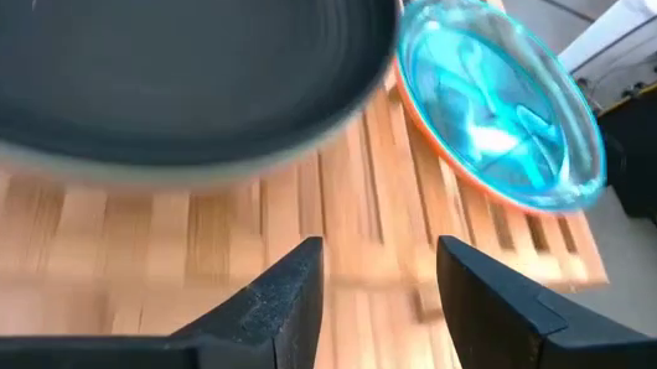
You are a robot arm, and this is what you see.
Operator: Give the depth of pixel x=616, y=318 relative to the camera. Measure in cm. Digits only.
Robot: 165.3
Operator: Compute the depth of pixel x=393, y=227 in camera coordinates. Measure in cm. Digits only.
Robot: 18.3
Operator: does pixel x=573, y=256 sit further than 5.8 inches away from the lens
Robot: yes
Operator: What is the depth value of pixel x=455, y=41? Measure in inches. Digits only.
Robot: 10.1
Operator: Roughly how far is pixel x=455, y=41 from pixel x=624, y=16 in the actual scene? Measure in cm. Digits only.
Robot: 260.3
